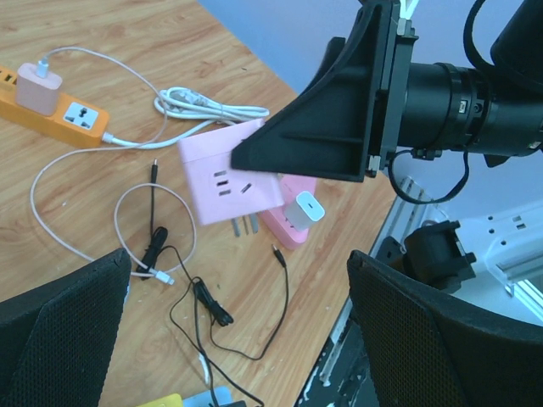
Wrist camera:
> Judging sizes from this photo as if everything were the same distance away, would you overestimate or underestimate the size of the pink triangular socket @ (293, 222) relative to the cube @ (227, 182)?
underestimate
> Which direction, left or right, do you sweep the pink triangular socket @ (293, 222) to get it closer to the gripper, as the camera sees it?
left
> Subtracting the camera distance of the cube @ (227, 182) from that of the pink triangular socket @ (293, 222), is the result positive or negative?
positive
